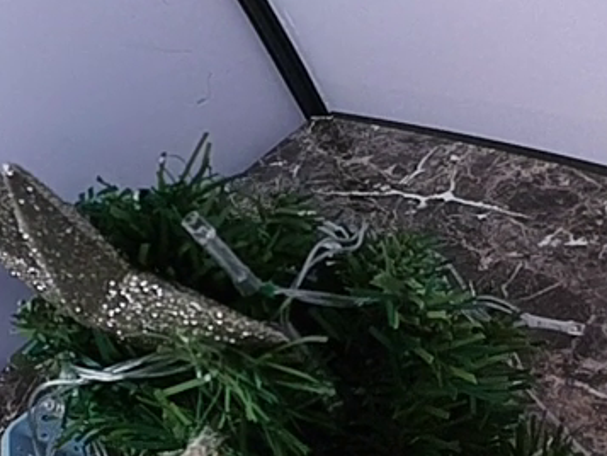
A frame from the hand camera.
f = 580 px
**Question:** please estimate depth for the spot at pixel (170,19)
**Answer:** 79.3 centimetres or so.

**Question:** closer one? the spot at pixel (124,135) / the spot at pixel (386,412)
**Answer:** The nearer one is the spot at pixel (386,412).

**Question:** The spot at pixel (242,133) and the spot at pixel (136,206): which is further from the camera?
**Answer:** The farther one is the spot at pixel (242,133).

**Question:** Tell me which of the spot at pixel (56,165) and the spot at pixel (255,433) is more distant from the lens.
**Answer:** That would be the spot at pixel (56,165).

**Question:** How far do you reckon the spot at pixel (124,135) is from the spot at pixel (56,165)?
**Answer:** About 10.7 centimetres.

